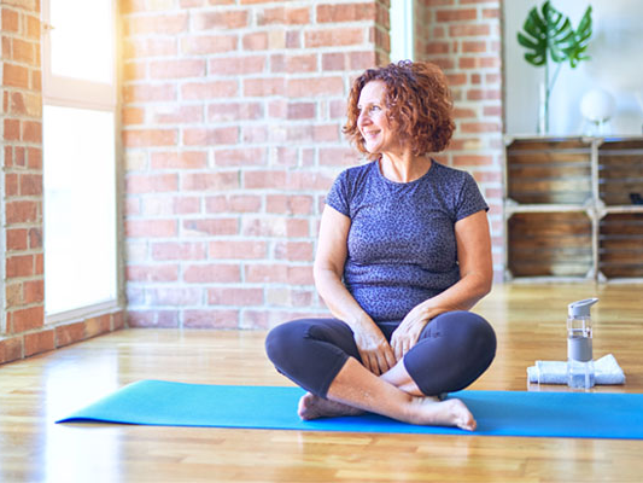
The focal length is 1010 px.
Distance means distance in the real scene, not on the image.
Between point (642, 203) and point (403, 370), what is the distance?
4624mm

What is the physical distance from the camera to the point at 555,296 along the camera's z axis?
19.1 ft

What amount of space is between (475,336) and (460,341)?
4 centimetres

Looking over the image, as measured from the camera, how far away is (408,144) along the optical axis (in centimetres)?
275

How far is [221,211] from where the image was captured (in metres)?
4.45

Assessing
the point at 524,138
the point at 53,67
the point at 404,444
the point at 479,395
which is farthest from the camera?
the point at 524,138

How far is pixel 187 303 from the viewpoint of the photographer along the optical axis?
4.51 m

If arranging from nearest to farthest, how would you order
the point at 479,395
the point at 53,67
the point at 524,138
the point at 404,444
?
the point at 404,444, the point at 479,395, the point at 53,67, the point at 524,138

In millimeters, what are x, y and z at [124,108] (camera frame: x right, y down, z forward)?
(-890, -603, 4555)

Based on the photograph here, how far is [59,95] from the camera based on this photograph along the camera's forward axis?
13.1ft

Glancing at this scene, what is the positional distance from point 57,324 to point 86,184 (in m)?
0.64

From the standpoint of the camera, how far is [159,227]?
4.52 m

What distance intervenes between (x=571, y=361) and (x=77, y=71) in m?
2.33

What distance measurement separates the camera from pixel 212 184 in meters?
4.45

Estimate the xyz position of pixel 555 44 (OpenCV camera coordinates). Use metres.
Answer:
(1.54, -1.30, 6.67)

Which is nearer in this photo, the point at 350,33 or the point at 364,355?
the point at 364,355

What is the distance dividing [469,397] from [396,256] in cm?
50

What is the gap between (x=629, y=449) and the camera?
2320 millimetres

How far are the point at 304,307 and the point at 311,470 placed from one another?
218 cm

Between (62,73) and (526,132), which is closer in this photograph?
(62,73)

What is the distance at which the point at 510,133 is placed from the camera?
23.0 feet

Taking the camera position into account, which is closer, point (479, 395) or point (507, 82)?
point (479, 395)

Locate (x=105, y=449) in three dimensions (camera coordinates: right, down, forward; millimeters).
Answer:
(-510, 492, 2375)
